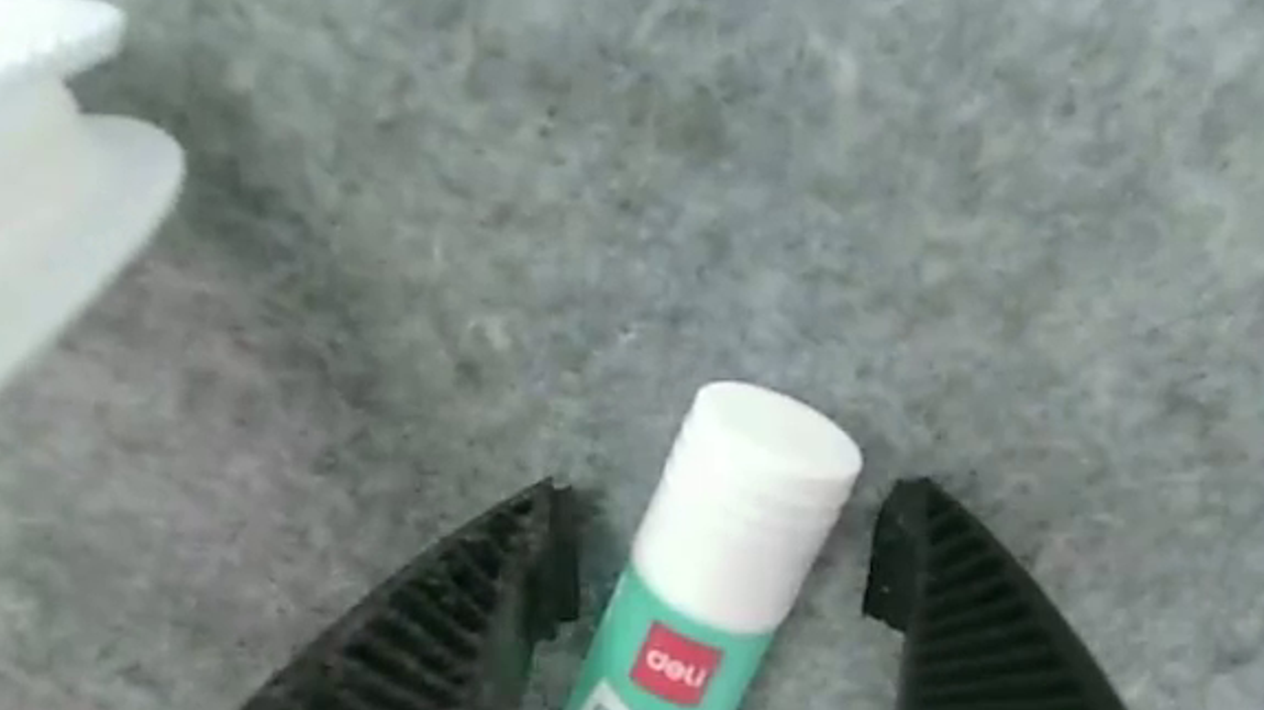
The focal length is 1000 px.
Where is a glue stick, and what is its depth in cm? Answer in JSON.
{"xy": [759, 471], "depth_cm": 10.8}
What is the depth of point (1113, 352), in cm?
11.4
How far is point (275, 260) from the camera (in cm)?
11.5
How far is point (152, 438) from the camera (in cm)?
12.5
